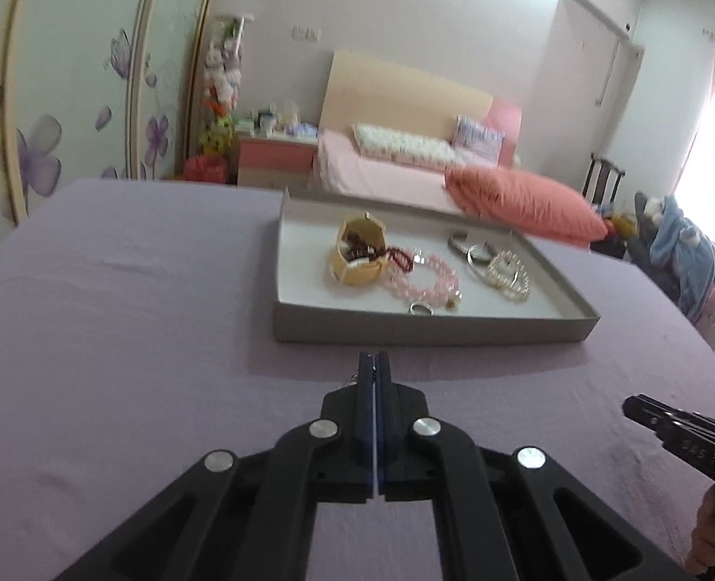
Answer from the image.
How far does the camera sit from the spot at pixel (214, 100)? around 163 centimetres
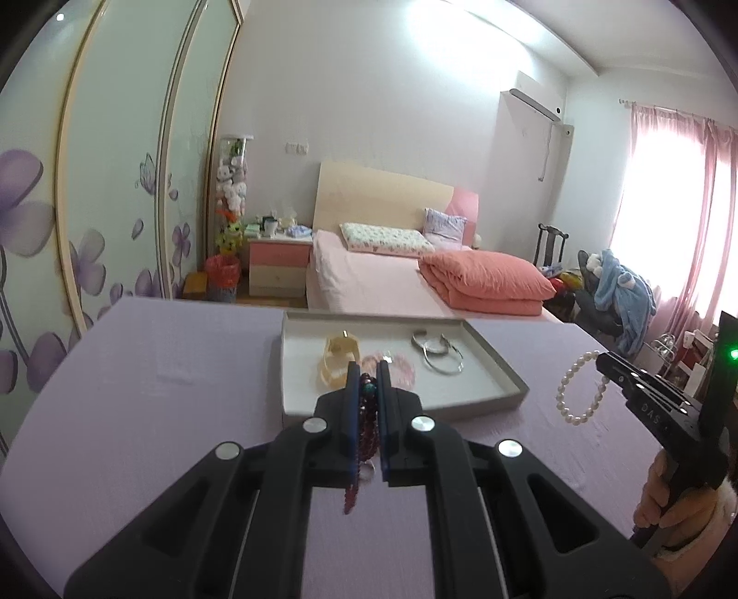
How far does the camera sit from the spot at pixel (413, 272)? around 173 centimetres
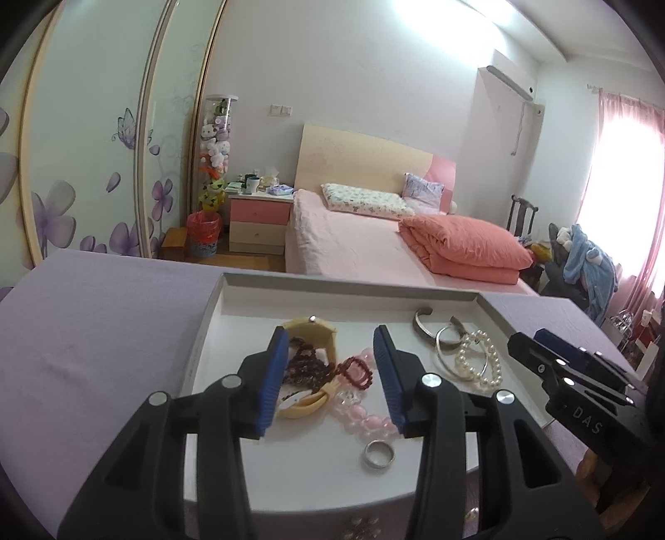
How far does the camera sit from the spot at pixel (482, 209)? around 249 centimetres
